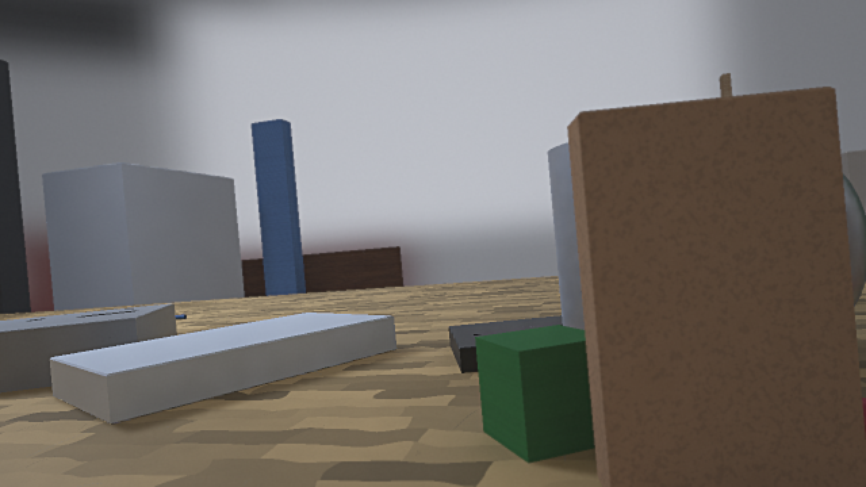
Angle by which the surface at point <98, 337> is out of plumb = 0 deg
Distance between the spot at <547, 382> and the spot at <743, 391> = 0.049 m
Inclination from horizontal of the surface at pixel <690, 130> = 90 deg
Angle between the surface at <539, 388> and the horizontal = 90 deg
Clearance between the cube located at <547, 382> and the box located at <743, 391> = 0.018 m
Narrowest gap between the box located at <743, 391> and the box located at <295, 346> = 0.183 m
